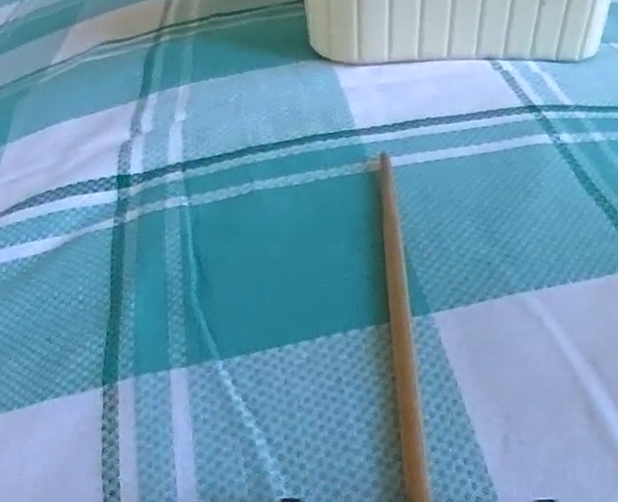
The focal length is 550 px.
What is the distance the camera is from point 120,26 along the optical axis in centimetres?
35.7

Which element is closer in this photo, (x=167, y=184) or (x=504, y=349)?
(x=504, y=349)

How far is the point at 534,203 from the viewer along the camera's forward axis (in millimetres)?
185

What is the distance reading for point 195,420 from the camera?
141 millimetres

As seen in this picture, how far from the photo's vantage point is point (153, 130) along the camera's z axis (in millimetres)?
243

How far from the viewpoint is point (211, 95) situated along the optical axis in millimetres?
259

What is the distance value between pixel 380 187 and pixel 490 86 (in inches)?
3.64

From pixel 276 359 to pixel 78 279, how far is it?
0.083 m

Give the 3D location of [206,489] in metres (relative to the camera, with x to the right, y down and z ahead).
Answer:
(-0.027, 0.058, 0.127)

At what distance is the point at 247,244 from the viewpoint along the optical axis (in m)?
0.184

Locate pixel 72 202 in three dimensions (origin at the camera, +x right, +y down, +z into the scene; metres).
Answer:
(-0.098, -0.024, 0.215)

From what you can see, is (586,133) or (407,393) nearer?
(407,393)

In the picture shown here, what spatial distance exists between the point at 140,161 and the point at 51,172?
0.157ft

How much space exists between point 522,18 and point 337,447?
226 mm

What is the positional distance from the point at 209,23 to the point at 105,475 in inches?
11.13

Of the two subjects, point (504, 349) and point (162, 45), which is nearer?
point (504, 349)

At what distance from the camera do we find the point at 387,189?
0.637 ft

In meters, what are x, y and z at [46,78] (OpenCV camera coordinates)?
(-0.171, -0.118, 0.317)

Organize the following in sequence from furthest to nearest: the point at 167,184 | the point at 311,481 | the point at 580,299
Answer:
the point at 167,184
the point at 580,299
the point at 311,481

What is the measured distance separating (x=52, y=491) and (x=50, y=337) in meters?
0.054

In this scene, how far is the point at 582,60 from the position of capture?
0.871 ft

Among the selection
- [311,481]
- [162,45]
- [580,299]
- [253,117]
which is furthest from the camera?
[162,45]

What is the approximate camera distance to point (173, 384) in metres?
0.149
